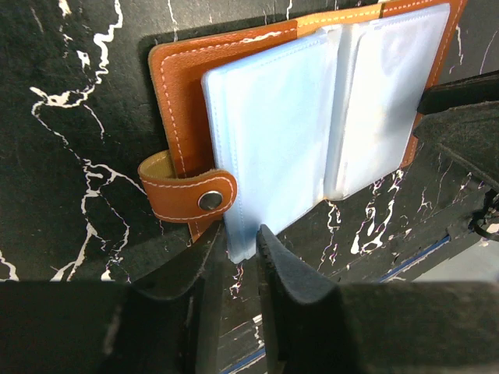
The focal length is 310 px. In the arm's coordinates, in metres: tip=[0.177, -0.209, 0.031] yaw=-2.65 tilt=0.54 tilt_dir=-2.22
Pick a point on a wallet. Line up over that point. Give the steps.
Wallet: pixel (288, 114)
Going straight down, the gripper lands at: (240, 227)
Error right in the picture ≈ 0.022 m
Error up in the picture ≈ 0.055 m
Picture right, in the arm's axes = (cos(yaw), sin(yaw)) = (cos(-2.65), sin(-2.65)) = (-0.882, -0.472)
Picture up, in the arm's axes = (-sin(yaw), cos(yaw)) = (0.472, -0.882)
Move = error right × picture right + error up × picture up = 0.022 × (-0.882, -0.472) + 0.055 × (0.472, -0.882) = (0.007, -0.059) m
Goal = tip + move = (0.177, -0.209) + (0.007, -0.059) = (0.184, -0.268) m
Length of the move = √(0.007² + (-0.059)²) = 0.059 m
Already lined up (within 0.02 m)? 0.059 ≥ 0.02, so no
